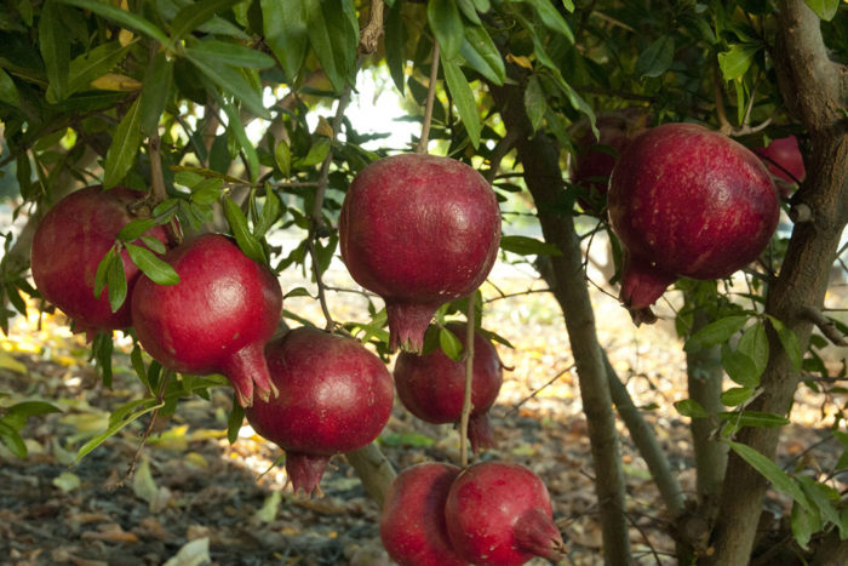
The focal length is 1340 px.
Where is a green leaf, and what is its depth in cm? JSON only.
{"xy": [463, 99], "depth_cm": 73.3}
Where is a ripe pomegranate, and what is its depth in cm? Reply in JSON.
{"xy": [686, 211], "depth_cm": 77.9}
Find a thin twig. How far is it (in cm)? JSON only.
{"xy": [468, 382], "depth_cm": 88.0}
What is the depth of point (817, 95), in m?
0.876
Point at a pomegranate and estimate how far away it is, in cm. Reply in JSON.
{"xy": [419, 236], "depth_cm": 70.8}
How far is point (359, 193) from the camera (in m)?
0.726
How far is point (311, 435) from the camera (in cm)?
79.4
